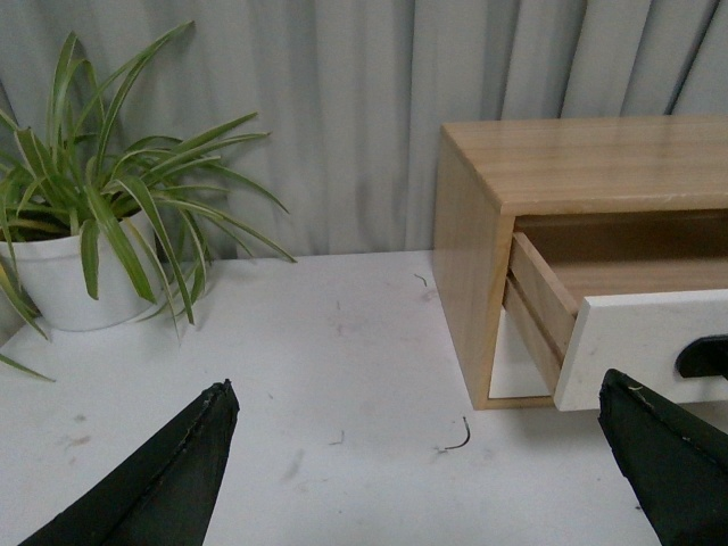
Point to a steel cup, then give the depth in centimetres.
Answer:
The camera can't see the steel cup from here.
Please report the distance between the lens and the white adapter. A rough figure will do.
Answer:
I don't see any white adapter in this image.
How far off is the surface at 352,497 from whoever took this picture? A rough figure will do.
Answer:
The camera is separated from the surface at 352,497 by 35 cm.
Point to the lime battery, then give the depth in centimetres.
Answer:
I can't find the lime battery in this picture.
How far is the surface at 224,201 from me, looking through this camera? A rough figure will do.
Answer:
The surface at 224,201 sits 63 cm from the camera.
